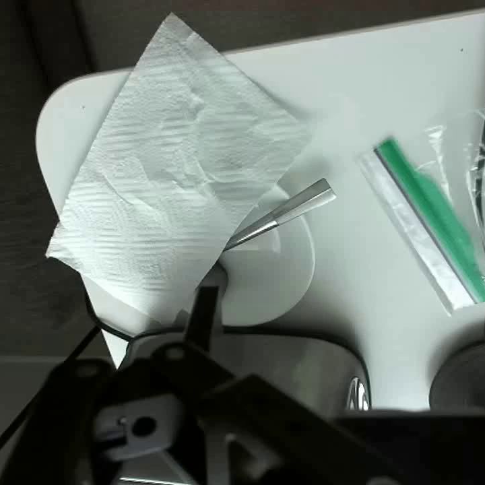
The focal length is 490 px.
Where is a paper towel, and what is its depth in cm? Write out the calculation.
Location: (176, 168)
Endpoints: (100, 128), (242, 222)
Apparent span = sqrt((242 - 100)^2 + (222 - 128)^2) = 170 px
Physical span ≈ 15.9 cm
Distance from the camera = focal length * physical span / apparent span = 490 * 15.9 / 170 = 45.8 cm
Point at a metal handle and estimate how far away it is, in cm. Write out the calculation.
Location: (292, 212)
Endpoints: (231, 237), (331, 187)
Apparent span = sqrt((331 - 231)^2 + (237 - 187)^2) = 112 px
Physical span ≈ 10.4 cm
Distance from the camera = focal length * physical span / apparent span = 490 * 10.4 / 112 = 45.5 cm
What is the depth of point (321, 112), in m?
0.399
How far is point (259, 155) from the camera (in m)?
0.412
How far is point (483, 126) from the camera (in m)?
0.374
